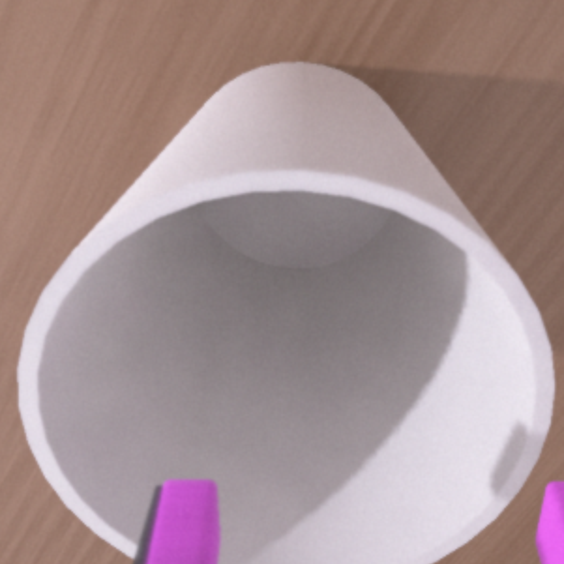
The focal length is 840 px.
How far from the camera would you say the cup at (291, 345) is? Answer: 207 mm
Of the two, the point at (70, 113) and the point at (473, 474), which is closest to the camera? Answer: the point at (473, 474)
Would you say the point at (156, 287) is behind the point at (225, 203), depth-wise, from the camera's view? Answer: no
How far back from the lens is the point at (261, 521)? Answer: 167 mm
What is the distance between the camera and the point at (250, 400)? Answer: 191 mm
